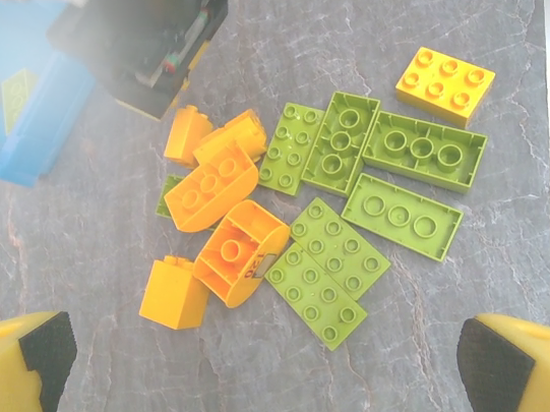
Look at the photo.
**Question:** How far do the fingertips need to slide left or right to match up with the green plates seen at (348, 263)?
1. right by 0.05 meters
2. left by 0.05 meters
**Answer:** 1

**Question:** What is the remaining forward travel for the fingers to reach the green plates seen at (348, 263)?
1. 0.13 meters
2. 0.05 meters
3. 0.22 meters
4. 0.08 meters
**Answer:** 1

